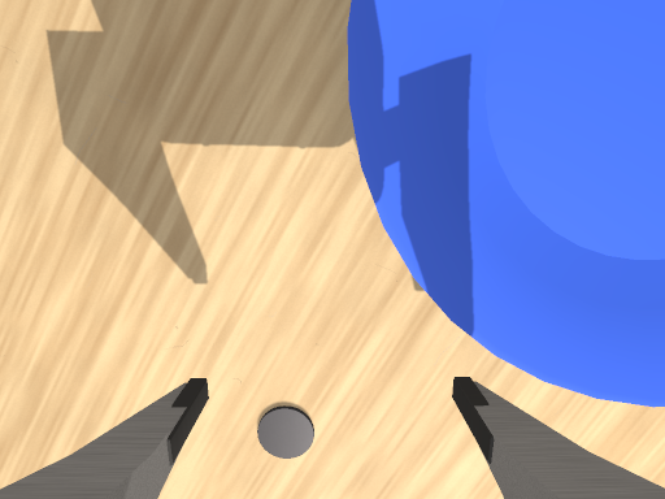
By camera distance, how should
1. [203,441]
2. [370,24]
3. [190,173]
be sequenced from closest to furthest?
1. [370,24]
2. [190,173]
3. [203,441]

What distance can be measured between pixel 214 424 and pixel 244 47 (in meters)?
0.158

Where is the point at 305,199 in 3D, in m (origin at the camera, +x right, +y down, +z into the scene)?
(-0.011, -0.020, 0.130)

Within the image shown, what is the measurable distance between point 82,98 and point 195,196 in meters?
0.056

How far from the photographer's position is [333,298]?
0.137m

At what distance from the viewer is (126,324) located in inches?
5.54

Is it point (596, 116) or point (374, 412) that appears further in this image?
point (374, 412)

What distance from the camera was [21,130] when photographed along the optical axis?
0.128m

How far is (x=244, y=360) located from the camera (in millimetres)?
143

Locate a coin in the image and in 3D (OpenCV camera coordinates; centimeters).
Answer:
(286, 432), at (-2.1, 8.2, 14.6)

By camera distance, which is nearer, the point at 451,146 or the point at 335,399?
the point at 451,146

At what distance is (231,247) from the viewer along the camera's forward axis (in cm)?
13.4

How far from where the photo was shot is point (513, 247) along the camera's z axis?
4.82 inches

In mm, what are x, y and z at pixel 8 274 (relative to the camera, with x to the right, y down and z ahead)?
(-137, 11, 138)

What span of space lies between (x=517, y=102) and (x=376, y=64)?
56 mm

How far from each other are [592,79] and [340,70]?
0.297 ft

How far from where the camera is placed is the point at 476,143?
0.119 m

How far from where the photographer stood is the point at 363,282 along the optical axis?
135 mm
